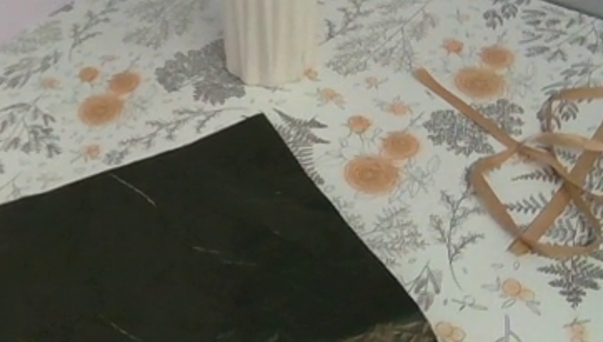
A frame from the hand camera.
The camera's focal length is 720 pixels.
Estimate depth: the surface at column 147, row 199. 21.3in
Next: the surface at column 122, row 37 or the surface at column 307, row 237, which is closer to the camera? the surface at column 307, row 237
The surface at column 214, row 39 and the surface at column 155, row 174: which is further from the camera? the surface at column 214, row 39
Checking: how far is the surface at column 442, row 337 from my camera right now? 18.6in
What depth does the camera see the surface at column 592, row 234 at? 21.0in
